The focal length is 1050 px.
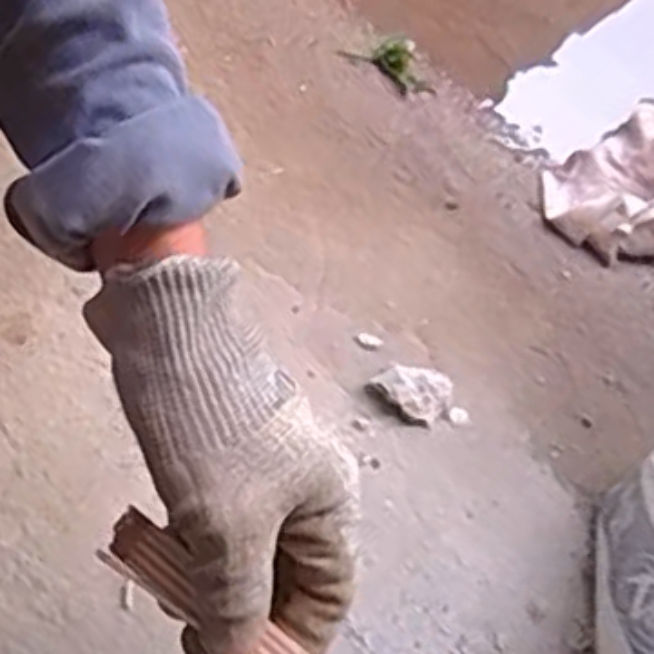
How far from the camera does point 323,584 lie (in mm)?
387

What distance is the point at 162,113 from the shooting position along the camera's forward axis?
349 millimetres

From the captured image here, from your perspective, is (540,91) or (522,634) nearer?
(522,634)

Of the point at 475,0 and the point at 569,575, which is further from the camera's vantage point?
the point at 475,0

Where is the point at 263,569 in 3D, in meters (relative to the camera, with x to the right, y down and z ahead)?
(-0.022, 0.083, 0.366)

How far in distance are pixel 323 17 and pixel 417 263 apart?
208mm

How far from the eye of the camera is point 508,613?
1.956ft

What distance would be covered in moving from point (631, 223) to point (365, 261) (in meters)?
0.183

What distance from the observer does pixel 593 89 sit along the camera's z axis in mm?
765

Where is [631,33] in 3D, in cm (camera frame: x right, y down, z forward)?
(22.5, -21.9, 78.6)

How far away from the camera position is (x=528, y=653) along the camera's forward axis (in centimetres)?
58.9

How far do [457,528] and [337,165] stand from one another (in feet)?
0.822

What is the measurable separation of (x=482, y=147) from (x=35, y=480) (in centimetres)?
38.5

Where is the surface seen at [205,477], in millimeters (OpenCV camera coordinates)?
(-41, 50, 352)

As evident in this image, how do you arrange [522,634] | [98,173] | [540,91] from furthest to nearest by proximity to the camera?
[540,91]
[522,634]
[98,173]

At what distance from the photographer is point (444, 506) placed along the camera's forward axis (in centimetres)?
61.6

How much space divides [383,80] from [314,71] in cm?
5.0

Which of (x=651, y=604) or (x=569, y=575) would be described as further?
(x=569, y=575)

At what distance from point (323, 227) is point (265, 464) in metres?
0.342

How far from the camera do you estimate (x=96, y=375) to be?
0.594 m

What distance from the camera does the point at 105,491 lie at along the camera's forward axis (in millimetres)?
569

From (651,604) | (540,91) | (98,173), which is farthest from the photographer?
(540,91)

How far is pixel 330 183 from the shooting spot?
27.50 inches
